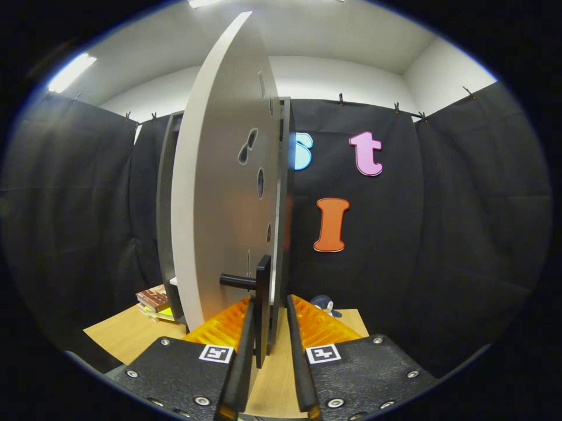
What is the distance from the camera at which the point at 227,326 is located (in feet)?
0.30

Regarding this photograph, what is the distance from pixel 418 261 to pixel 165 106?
205.8 cm

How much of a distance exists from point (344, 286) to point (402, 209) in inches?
20.25

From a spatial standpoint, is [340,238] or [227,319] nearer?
[227,319]

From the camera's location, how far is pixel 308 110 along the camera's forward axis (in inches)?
32.26

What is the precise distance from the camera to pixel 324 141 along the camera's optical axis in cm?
81.2

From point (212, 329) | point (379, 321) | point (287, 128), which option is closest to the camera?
point (212, 329)

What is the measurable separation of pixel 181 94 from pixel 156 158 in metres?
0.71

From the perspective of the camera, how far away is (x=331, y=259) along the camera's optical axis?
2.670 feet

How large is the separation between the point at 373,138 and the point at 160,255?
3.452ft

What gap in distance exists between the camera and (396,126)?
31.76 inches

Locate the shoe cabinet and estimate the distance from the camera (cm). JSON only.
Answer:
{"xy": [165, 199], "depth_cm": 49.3}

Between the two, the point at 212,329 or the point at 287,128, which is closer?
the point at 212,329

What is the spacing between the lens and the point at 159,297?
0.63 metres

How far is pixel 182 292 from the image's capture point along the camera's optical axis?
94 millimetres

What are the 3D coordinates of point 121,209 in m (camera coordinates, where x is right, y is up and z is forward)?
(-0.960, 0.023, 0.864)

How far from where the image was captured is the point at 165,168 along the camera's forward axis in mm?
484

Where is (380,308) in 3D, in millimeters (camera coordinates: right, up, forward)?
(538, -593, 798)

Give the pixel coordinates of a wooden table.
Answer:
(129, 336)
